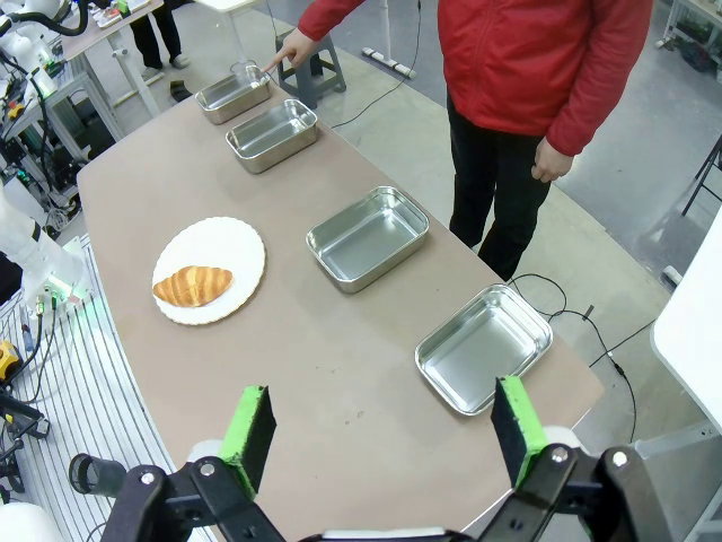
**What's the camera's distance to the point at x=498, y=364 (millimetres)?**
577mm.

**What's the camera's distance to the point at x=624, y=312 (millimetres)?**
1483mm.

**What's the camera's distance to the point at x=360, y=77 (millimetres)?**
2477mm.

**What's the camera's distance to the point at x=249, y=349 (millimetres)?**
628mm.

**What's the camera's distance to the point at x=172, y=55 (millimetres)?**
2666mm.

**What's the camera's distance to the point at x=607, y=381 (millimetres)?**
1358mm.

